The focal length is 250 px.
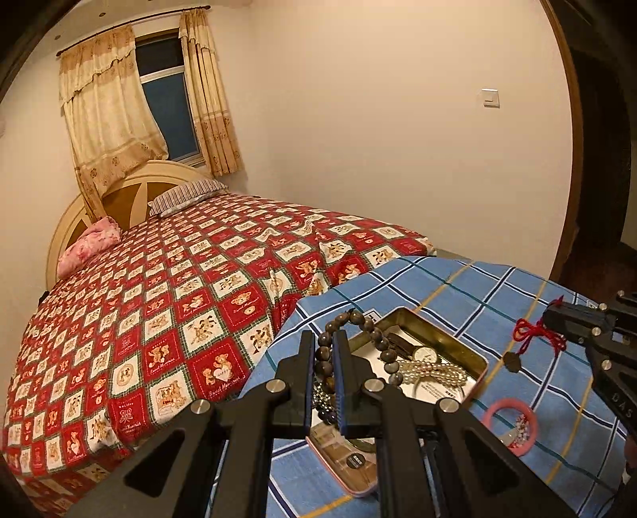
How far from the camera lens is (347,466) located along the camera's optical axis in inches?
7.43

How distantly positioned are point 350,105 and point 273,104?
97.8 cm

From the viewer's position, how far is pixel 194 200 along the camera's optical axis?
5.195 ft

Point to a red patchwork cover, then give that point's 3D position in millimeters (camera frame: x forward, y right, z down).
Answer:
(159, 299), at (526, -411, 64)

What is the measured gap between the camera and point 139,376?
318 millimetres

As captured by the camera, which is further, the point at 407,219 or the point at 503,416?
the point at 407,219

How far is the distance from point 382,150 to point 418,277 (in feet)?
4.203

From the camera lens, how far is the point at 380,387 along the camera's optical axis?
0.074m

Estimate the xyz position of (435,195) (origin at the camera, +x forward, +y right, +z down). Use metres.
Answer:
(1.279, 0.678, -0.468)

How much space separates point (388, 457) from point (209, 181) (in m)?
1.998

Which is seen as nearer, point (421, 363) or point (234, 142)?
point (421, 363)

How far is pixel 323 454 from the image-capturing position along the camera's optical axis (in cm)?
20.3

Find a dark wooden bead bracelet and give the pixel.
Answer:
(374,339)

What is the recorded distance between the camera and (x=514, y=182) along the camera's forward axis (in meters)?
0.870

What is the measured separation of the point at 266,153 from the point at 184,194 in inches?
40.56

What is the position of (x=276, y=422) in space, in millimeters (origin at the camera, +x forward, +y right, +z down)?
(63, -13, 44)

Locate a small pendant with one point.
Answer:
(512, 361)

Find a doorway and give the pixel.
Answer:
(597, 159)

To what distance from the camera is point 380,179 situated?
1.528 meters

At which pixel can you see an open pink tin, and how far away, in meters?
(474, 355), 0.231 meters

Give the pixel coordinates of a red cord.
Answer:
(534, 333)

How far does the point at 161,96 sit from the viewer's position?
4.489 feet

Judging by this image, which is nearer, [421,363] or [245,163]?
[421,363]
